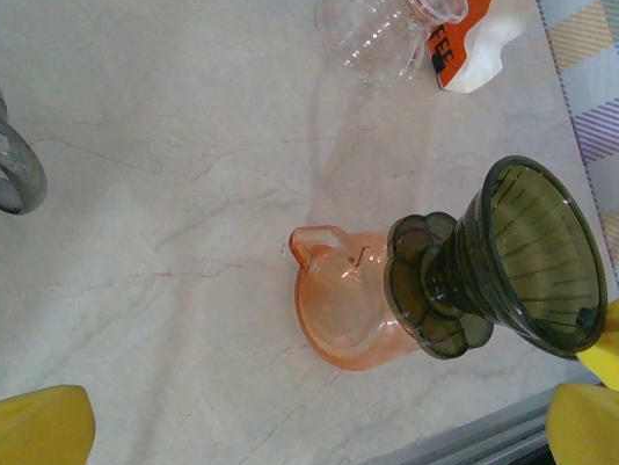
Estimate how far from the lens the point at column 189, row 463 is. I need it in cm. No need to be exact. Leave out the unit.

26

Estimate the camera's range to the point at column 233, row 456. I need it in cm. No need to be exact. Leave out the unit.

28

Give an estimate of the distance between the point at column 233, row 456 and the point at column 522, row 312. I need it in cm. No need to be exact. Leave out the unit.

19

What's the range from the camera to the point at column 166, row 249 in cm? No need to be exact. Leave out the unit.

29

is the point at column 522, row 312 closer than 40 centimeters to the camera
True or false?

true

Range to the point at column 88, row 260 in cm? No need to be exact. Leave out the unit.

26

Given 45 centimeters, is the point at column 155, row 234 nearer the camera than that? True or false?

true

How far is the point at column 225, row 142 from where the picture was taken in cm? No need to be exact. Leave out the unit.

33

